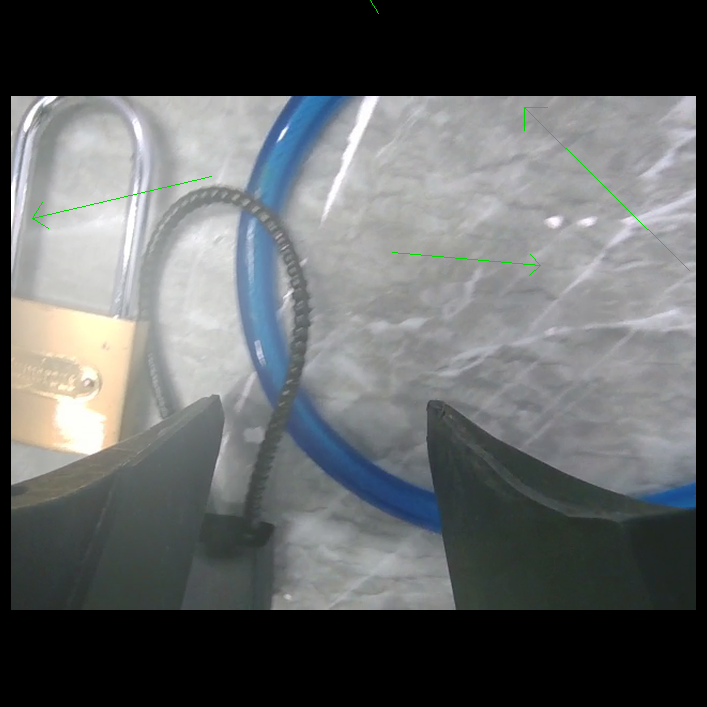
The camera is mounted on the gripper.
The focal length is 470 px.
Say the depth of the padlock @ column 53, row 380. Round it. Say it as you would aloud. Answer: Fourteen centimetres.
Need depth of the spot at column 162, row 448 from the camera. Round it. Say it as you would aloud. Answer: Ten centimetres.
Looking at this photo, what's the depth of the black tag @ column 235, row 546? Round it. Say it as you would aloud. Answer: Fifteen centimetres.
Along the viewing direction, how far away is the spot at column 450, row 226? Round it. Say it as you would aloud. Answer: Fifteen centimetres.
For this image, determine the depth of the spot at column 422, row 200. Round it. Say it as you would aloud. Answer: Fifteen centimetres.
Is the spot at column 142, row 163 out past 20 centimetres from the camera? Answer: No.
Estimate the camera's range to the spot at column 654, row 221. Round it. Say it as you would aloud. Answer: Fifteen centimetres.
